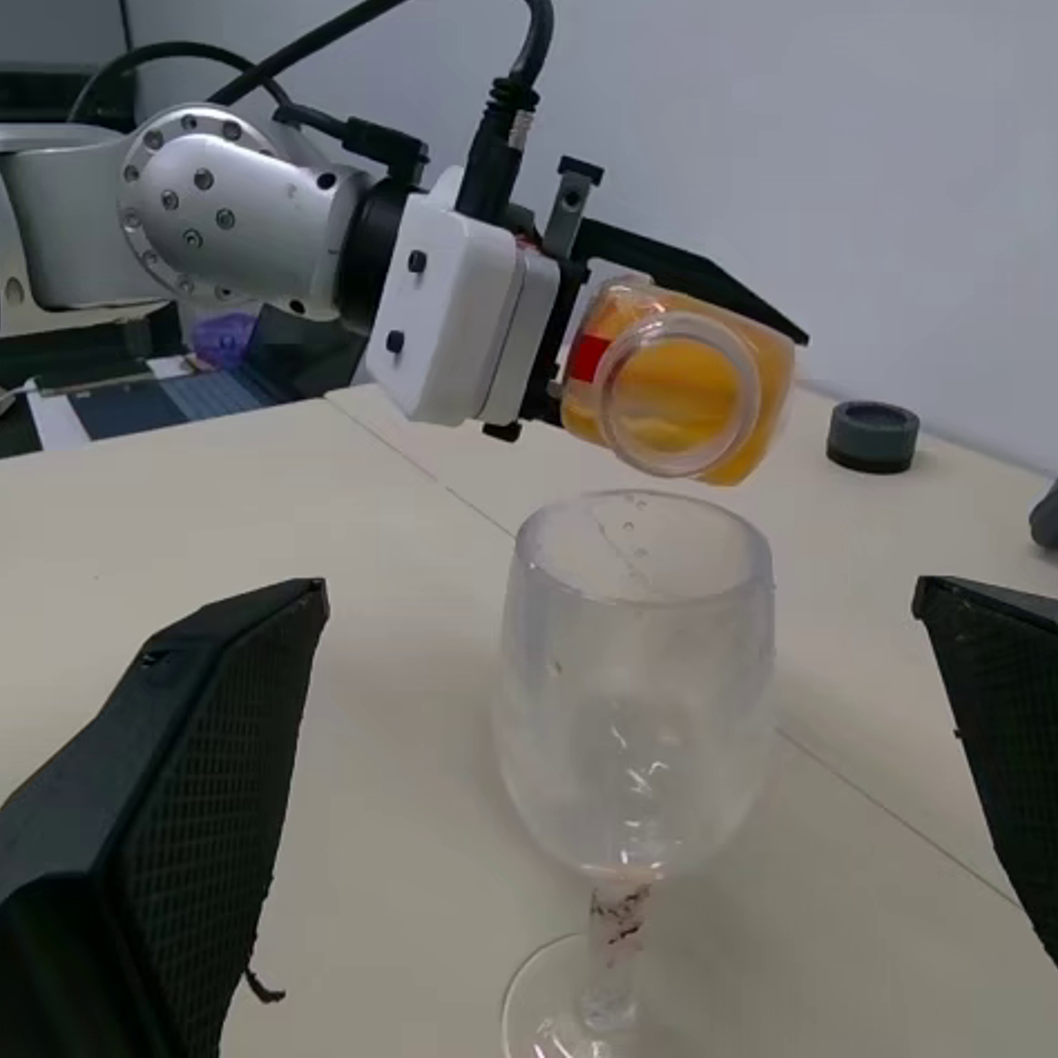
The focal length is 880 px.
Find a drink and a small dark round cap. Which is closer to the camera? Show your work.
Drink: at (675, 398), depth ≈ 22.0 cm
Small dark round cap: at (871, 438), depth ≈ 64.3 cm
Comparison: 22.0 < 64.3
Closer: drink
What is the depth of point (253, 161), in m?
0.256
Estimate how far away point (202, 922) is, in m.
0.068
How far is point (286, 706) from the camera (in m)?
0.089
